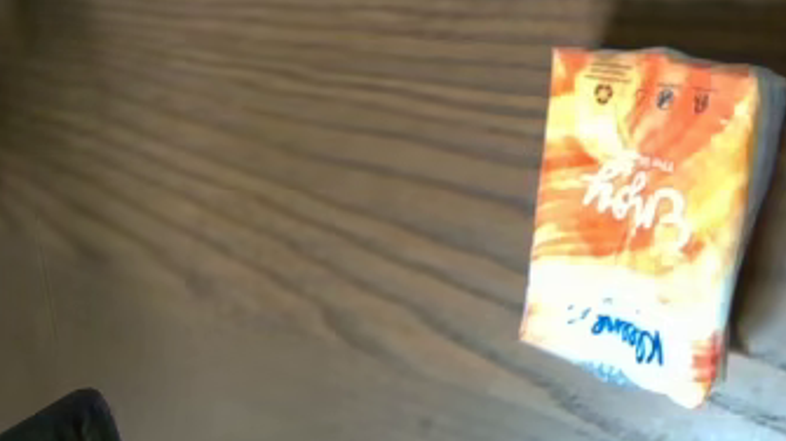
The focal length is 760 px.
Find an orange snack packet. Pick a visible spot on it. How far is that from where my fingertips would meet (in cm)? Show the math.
Where the fingertips would meet: pixel (477, 438), depth ≈ 9.5 cm
Orange snack packet: pixel (665, 118), depth ≈ 16.3 cm
Ahead = object depth − fingertip depth = 16.3 − 9.5 = 6.8 cm
Right of the fingertips ≈ 4.0 cm
Down from the fingertips ≈ -4.3 cm
Distance = √(ahead² + right² + down²) = √(6.8² + 4.0² + (-4.3)²) = 9.0 cm
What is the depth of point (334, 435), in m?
0.27
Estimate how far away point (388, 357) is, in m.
0.25
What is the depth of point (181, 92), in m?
0.31
